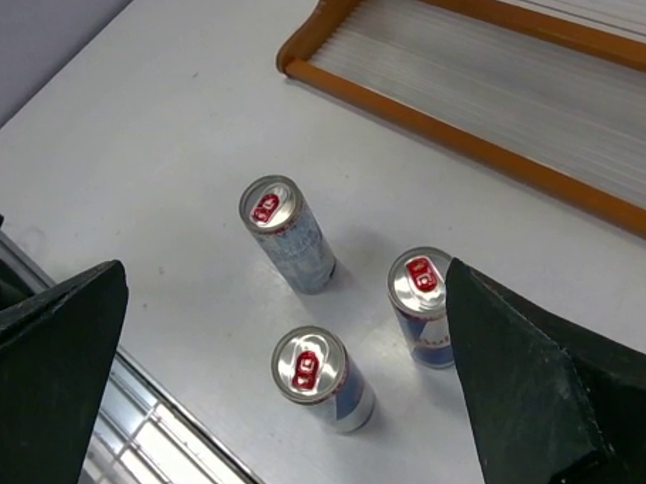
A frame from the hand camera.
What's the camera's distance to point (571, 185)? A rough figure will do.
Answer:
509 mm.
Can you estimate how far point (609, 9) is from point (396, 213)? A rough figure will do.
Answer:
318 mm.
Depth of point (538, 270) from the viewer? A rough figure will do.
Answer:
501 mm.
What's the distance between point (413, 410) and point (508, 463)? A rough figure will do.
Answer:
384 mm.
Point (396, 213) farther than point (611, 408) by? A rough figure will do.
Answer:
490 mm.
Distance of point (413, 410) from the lens? A rough figure will do.
Answer:
475 mm.
Find the distance between point (538, 270) and point (571, 185). A rough figure will do.
Answer:
84 mm.
